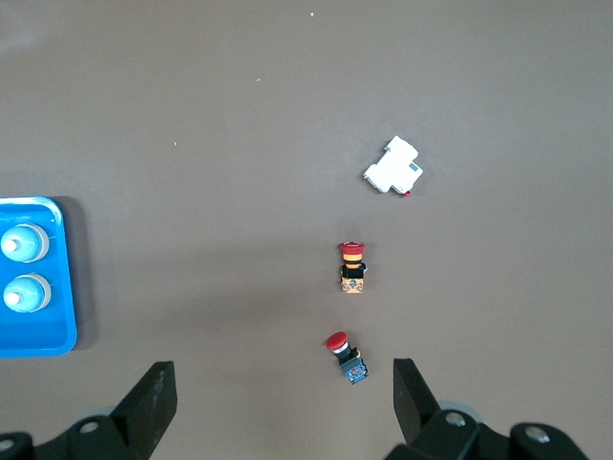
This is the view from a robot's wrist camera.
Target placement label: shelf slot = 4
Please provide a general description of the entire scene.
The photo shows a plain grey surface with a few small objects spread across it. A blue tray holding two light blue and white objects is at the left, while two small toy figures with red tops and a white toy-like object lie to the right. Two black gripper fingers are visible along the bottom edge.
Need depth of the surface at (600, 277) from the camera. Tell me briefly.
588 mm or so.
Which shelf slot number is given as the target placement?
The target placement is shelf slot 4.
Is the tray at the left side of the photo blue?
Yes, it is blue.
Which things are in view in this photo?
In view are a blue tray, two light blue and white objects, two small toy figures, a white toy-like object and two black gripper fingers.
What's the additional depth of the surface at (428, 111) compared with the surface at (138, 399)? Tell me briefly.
Around 453 mm, I think.
